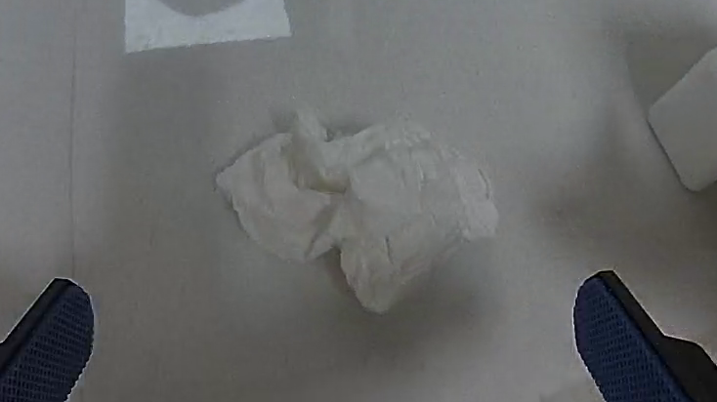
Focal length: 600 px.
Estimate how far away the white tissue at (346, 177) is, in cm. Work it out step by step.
True span ≈ 6.5 cm
Endpoints: (298, 114), (421, 276)
Span in the image = √((421 − 298)² + (276 − 114)²) = 203 px
Distance from the camera = focal length × true span / span in the image = 600 × 6.5 / 203 = 19.2 cm
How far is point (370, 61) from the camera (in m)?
0.21
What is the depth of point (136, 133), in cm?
18.7
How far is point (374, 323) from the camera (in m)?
0.17
